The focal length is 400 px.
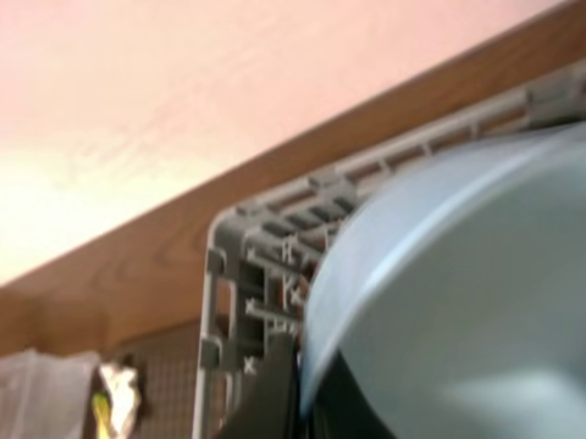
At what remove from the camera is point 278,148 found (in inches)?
22.83

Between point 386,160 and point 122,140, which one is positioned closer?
point 386,160

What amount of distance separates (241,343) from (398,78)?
355 mm

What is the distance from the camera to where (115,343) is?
0.648 metres

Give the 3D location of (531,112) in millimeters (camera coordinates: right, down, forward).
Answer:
(179, -80, 293)

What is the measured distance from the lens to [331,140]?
0.522 metres

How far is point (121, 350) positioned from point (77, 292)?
0.240 m

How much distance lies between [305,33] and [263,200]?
182 millimetres

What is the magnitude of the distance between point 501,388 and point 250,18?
387mm

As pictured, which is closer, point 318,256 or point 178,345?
point 318,256

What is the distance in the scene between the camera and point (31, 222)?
2.480 feet

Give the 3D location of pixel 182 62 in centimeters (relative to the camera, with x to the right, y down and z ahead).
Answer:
(-12.4, -17.7, 44.4)

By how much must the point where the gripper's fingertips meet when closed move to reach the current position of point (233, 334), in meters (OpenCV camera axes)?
(-0.062, 0.087, 0.323)

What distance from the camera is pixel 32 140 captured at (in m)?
0.553

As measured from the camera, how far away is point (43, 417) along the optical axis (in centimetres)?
57.4

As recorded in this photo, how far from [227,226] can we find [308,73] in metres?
0.201

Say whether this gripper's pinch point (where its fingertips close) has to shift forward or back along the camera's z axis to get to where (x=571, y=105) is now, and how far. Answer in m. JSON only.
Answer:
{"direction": "forward", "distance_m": 0.193}

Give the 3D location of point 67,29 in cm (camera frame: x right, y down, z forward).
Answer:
(-23.3, -19.7, 40.7)

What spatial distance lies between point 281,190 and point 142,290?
384 mm

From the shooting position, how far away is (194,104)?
0.499 metres

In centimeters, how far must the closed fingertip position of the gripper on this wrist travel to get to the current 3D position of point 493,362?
8.9

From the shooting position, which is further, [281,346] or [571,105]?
[571,105]

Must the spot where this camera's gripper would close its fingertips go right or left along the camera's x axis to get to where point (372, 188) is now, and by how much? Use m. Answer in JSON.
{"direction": "right", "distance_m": 0.077}

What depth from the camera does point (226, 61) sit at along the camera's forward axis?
0.444m

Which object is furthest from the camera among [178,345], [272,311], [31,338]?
[31,338]

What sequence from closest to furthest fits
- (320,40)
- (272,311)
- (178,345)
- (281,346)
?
(281,346) < (272,311) < (320,40) < (178,345)

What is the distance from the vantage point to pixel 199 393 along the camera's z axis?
367mm
